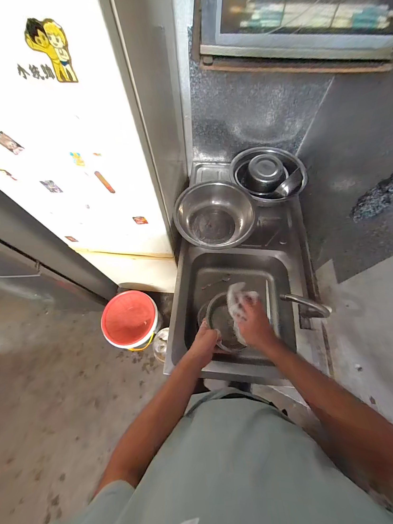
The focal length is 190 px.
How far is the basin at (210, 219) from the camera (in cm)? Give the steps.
Endpoints: (172, 217), (257, 217)
Actual size ~ 36.4 cm
Size in the image = 257 - 172 = 85 px
Distance = focal length * actual size / size in the image = 190 * 36.4 / 85 = 81.4 cm
